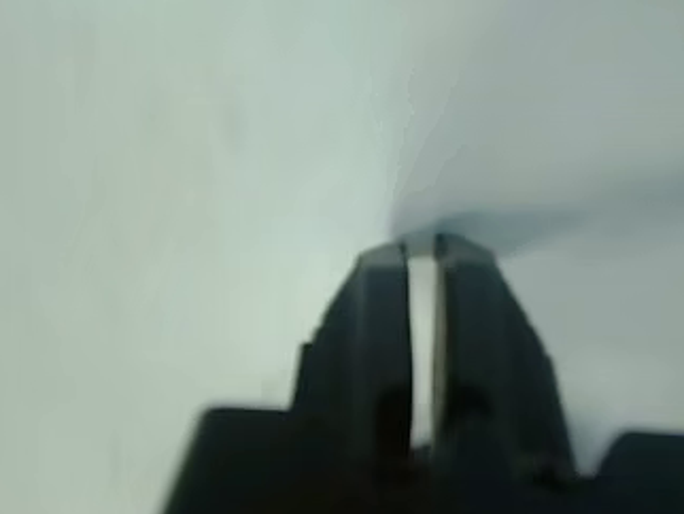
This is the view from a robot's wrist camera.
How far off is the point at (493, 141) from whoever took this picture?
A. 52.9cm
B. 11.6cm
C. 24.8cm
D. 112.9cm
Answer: B
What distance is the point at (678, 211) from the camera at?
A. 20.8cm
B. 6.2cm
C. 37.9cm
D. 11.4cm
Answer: D
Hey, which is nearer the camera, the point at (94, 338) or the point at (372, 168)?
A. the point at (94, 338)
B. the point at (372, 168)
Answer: B
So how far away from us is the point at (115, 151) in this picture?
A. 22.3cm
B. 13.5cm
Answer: B
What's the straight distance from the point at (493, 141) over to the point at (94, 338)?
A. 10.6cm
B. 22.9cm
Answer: A
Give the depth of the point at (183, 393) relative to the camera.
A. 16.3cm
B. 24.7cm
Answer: A
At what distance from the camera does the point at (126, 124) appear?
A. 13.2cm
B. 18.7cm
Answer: A
